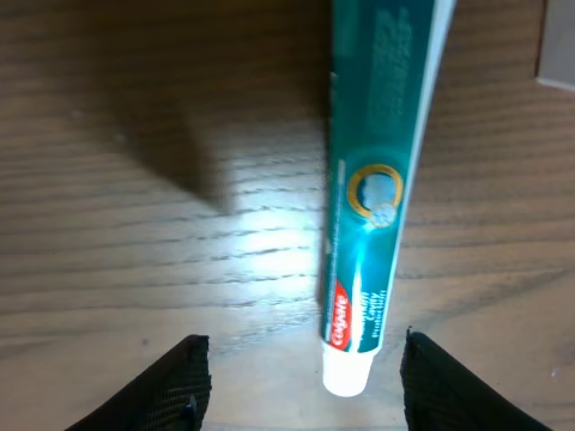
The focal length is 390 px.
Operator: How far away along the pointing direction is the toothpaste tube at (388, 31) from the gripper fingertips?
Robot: 3 cm
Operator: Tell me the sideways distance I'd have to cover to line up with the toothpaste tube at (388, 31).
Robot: right by 2 cm
